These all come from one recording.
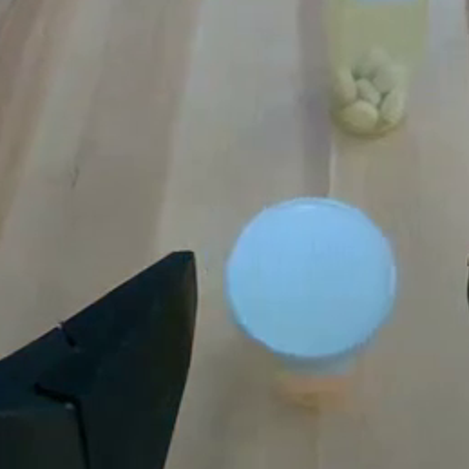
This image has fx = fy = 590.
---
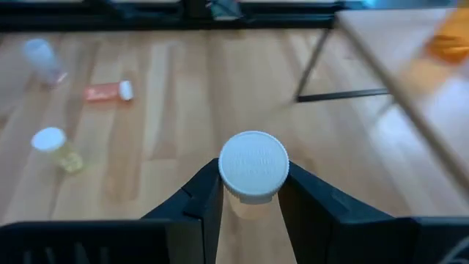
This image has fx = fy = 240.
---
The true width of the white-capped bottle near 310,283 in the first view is 27 mm.
